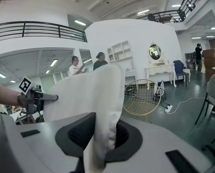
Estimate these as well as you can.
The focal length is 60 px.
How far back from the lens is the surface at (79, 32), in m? 2.97
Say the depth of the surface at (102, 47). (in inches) 111
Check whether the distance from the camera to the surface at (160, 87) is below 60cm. No.
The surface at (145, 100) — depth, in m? 1.61
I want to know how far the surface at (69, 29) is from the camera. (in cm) 230
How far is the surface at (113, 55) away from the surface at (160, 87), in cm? 203
